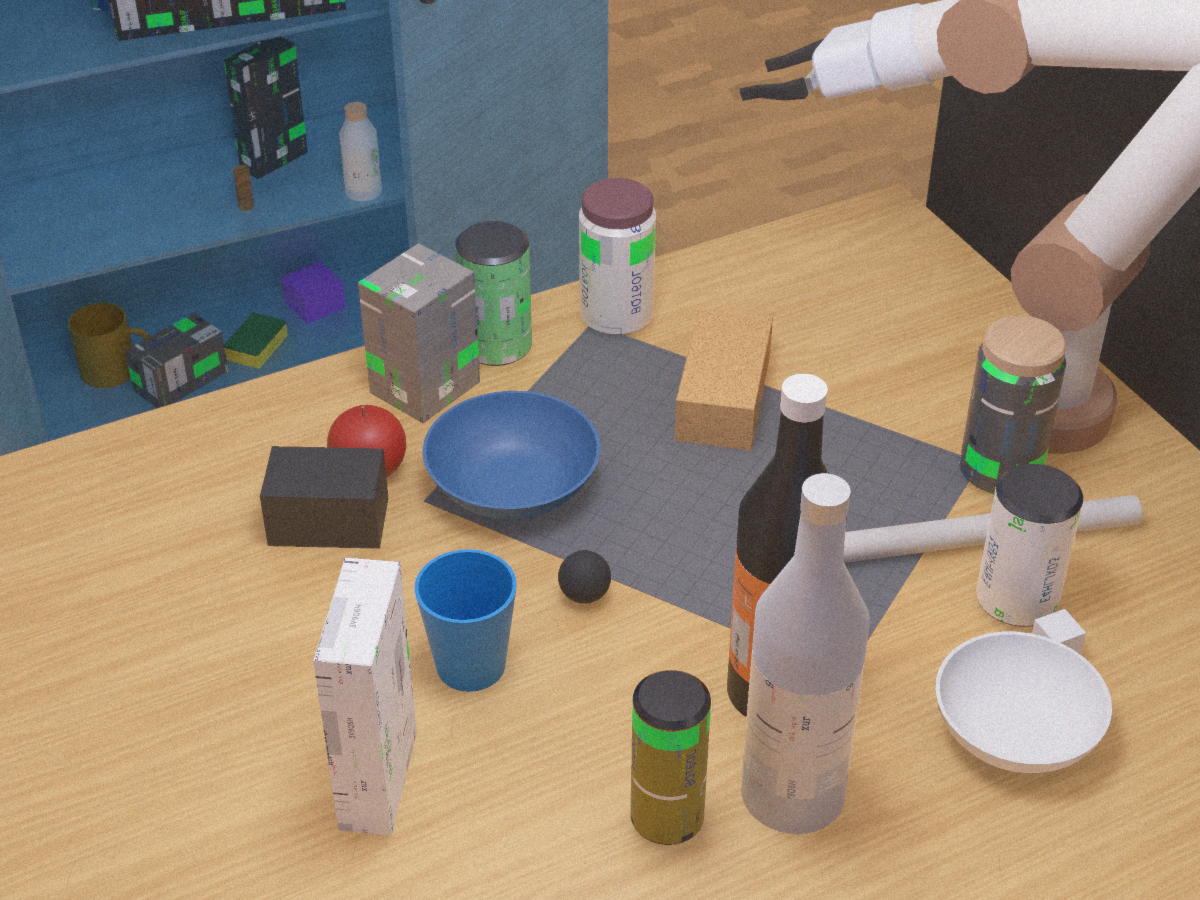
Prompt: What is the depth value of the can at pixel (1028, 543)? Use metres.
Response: Around 1.44 m.

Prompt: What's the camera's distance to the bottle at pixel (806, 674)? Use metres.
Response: Around 1.24 m.

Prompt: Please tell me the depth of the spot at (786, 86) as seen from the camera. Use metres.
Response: Around 1.62 m.

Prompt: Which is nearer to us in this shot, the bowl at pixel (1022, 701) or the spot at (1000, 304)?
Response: The bowl at pixel (1022, 701).

